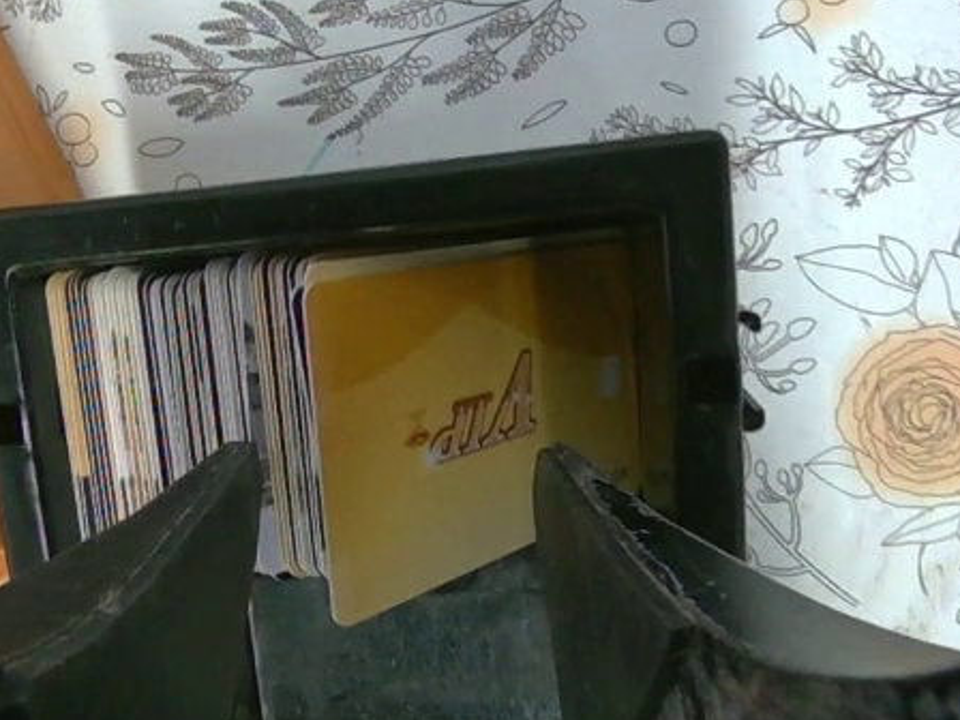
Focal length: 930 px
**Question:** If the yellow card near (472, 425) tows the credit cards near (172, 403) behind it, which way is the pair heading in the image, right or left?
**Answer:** right

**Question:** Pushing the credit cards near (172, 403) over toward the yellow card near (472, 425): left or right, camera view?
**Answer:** right

